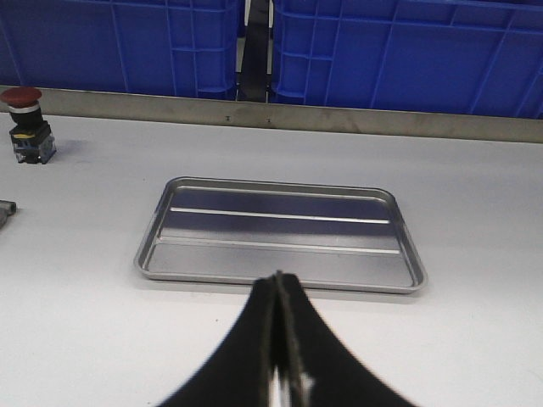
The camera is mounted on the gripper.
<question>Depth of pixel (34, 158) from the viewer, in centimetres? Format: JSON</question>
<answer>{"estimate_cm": 46.5}</answer>
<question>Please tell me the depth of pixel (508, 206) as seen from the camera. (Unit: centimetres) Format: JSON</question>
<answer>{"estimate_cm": 45.5}</answer>
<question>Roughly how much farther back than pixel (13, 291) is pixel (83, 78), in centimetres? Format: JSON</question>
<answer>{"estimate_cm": 24.1}</answer>
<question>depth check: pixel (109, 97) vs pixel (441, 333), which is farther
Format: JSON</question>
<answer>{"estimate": "pixel (109, 97)"}</answer>
